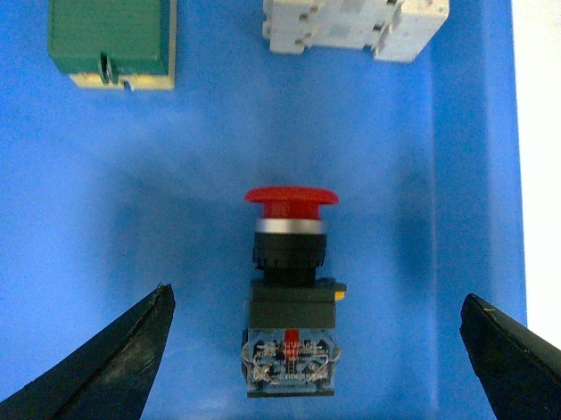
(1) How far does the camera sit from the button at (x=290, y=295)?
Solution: about 4.9 in
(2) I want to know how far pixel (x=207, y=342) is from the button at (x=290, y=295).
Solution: about 2.1 in
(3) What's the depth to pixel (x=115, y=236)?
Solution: about 6.2 in
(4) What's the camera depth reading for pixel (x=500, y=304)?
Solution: about 5.3 in
